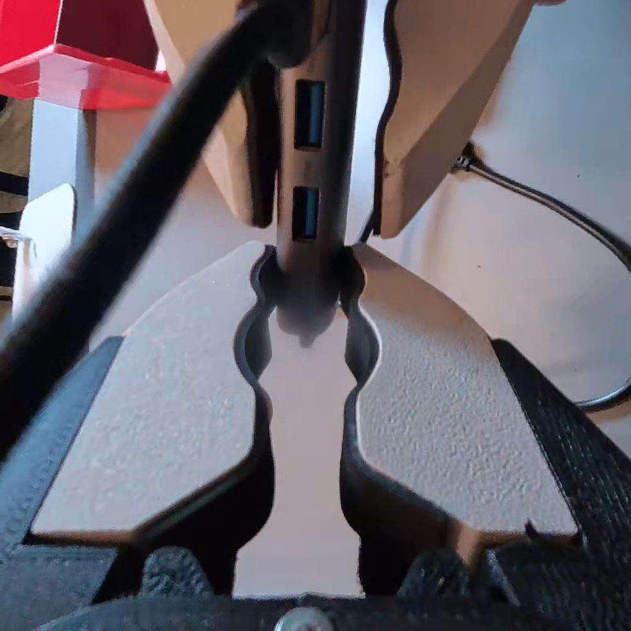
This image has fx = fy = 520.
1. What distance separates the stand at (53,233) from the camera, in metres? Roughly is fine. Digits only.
0.52
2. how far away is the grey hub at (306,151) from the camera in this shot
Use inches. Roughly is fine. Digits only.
4
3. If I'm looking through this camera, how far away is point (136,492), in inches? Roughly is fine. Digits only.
3
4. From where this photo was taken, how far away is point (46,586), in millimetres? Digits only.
59
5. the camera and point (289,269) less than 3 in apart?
no
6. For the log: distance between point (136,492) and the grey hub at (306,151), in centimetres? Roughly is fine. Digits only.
7
